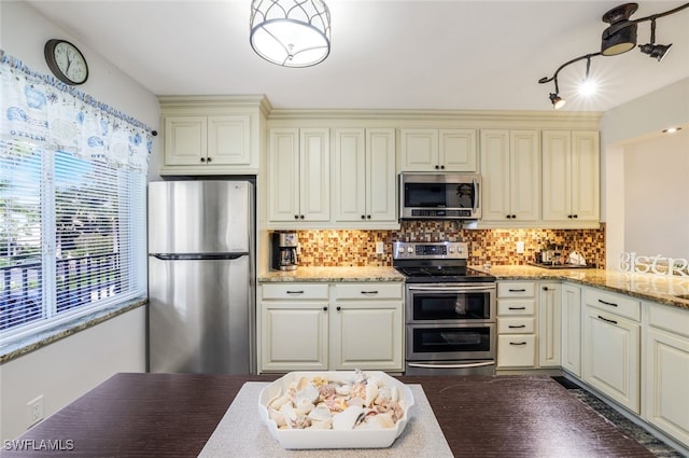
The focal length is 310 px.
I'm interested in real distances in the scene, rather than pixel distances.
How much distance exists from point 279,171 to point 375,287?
134cm

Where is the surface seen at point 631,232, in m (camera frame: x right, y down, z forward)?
(3.52, 0.04, 3.78)

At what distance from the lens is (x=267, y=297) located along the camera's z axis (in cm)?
253

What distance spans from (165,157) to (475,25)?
2.43 meters

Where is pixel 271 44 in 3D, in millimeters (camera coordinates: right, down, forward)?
(-284, -721, 1205)

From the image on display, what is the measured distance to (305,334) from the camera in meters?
2.53

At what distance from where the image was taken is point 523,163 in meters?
2.89

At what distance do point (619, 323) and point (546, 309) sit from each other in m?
0.54

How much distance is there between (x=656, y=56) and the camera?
1.49 m

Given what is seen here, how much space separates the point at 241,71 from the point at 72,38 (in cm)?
92

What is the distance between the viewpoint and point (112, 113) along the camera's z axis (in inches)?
77.8

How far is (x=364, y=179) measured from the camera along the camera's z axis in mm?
2834

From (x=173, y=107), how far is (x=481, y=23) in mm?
2343

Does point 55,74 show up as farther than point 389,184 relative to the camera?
No

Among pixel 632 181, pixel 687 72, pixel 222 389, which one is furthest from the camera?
pixel 632 181

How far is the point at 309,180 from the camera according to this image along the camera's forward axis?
282 cm

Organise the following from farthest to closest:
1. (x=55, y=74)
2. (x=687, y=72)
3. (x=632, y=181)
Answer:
(x=632, y=181)
(x=687, y=72)
(x=55, y=74)

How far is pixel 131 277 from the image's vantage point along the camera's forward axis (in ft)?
7.57

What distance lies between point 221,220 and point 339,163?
45.2 inches

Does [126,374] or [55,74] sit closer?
[126,374]

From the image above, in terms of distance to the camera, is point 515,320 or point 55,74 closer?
point 55,74

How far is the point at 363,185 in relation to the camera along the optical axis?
9.30 feet

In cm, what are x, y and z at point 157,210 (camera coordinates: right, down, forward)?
(-141, -14, 233)
